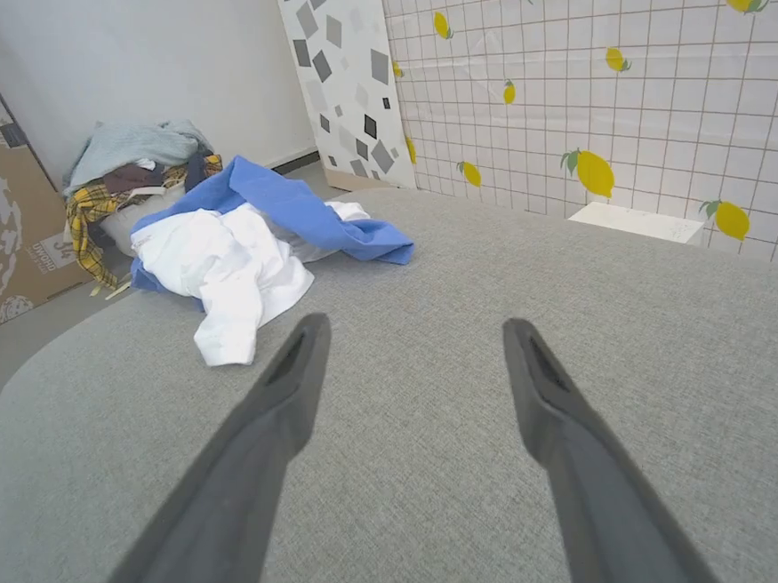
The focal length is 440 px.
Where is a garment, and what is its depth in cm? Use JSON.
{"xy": [121, 144], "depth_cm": 130.9}
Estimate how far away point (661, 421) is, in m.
0.211
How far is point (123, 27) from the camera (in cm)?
153.4
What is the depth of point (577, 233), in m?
0.398
